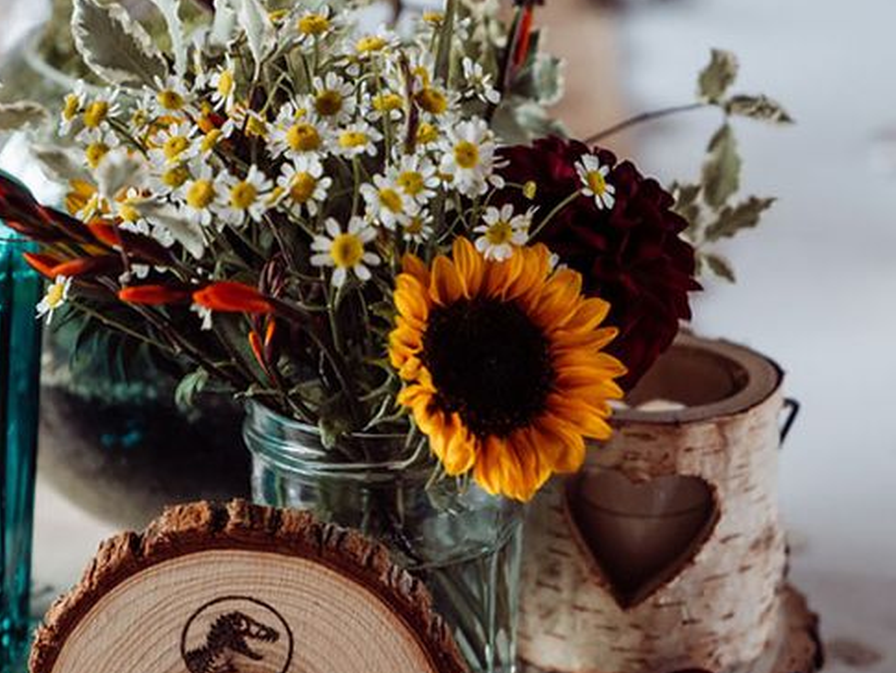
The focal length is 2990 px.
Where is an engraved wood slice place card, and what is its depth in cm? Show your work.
Pixel: (244, 668)
Edge pixels: (30, 668), (466, 672)
Apparent span = sqrt((466 - 30)^2 + (672 - 668)^2) = 436 px
Real span: about 12.0 cm
Depth = focal length * real span / apparent span = 2990 * 12.0 / 436 = 82.3 cm
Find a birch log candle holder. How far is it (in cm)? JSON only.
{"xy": [664, 529], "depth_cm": 88.3}
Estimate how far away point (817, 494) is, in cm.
107.7
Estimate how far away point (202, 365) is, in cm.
81.9
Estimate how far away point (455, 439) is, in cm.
75.6
